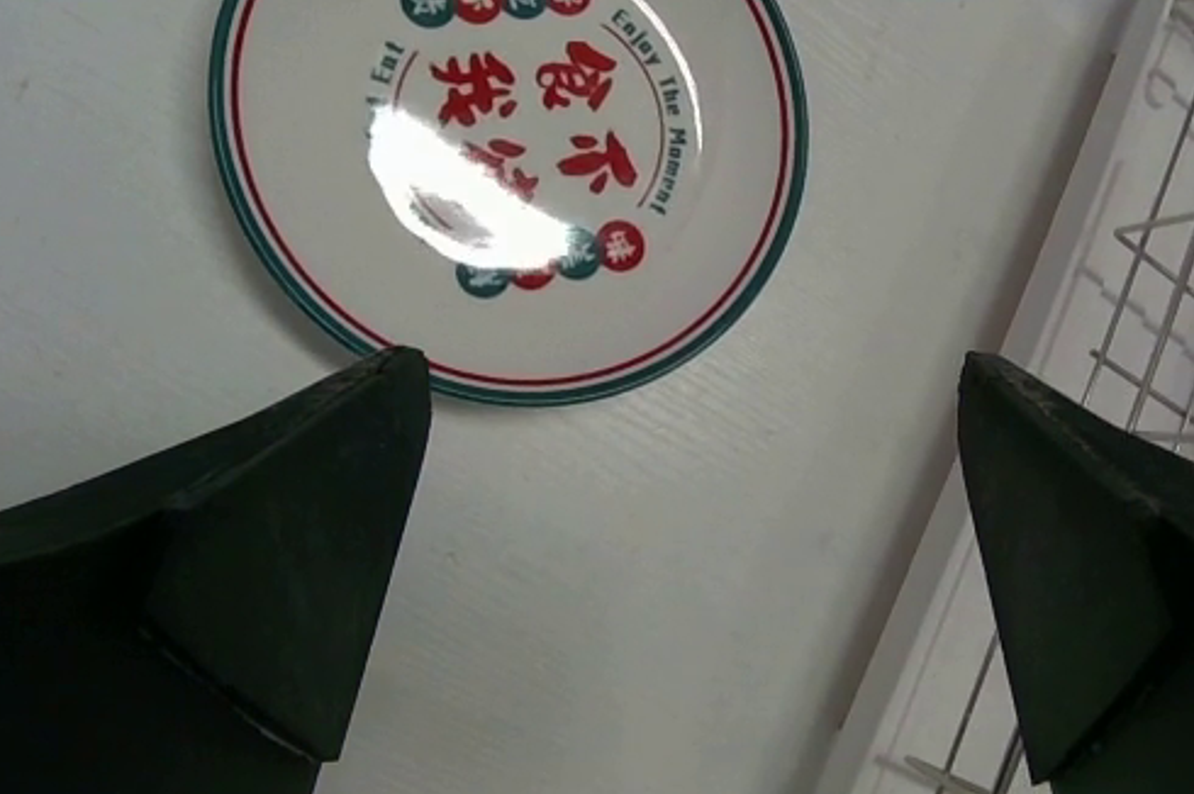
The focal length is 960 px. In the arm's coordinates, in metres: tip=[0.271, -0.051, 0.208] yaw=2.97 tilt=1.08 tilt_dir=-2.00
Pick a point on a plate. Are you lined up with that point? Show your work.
Plate: pixel (510, 96)
Where the gripper would land if lowered straight down: (481, 384)
Error right in the image ≈ 0.009 m
Error up in the image ≈ 0.100 m
Image right, in the arm's axes = (cos(yaw), sin(yaw)) = (cos(2.97), sin(2.97)) = (-0.985, 0.171)
Image up, in the arm's axes = (-sin(yaw), cos(yaw)) = (-0.171, -0.985)
Move = error right × image right + error up × image up = 0.009 × (-0.985, 0.171) + 0.100 × (-0.171, -0.985) = (-0.026, -0.097) m
New position = tip + move = (0.271, -0.051) + (-0.026, -0.097) = (0.245, -0.148) m
Distance to move = √((-0.026)² + (-0.097)²) = 0.100 m
Lined up (within 0.02 m)? 0.100 ≥ 0.02, so no
